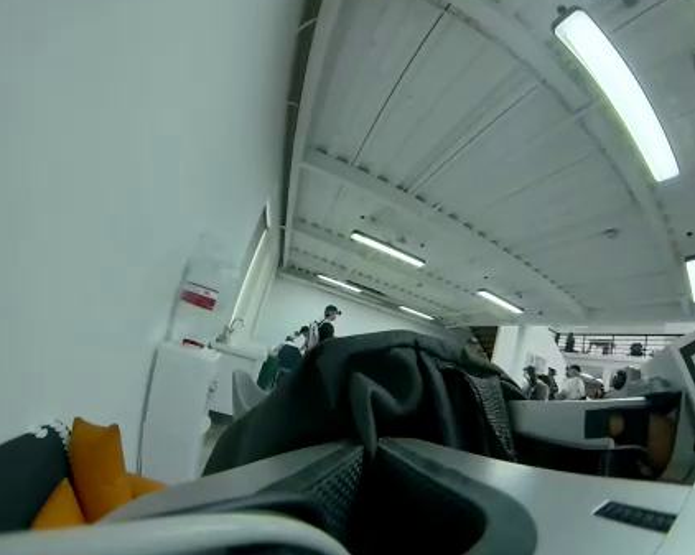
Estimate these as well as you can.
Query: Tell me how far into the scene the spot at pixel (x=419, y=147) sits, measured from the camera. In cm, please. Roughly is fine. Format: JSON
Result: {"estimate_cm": 207}
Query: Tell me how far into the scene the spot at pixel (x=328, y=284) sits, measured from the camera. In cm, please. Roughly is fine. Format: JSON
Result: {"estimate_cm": 515}
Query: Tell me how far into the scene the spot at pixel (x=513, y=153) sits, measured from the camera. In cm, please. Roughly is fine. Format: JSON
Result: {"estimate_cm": 172}
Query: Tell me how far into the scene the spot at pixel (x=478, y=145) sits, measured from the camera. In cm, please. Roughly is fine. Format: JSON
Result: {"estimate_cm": 180}
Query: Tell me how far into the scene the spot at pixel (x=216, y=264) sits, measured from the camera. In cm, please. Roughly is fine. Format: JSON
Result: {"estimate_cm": 120}
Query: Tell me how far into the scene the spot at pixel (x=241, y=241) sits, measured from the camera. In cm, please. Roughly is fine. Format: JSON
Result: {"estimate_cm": 216}
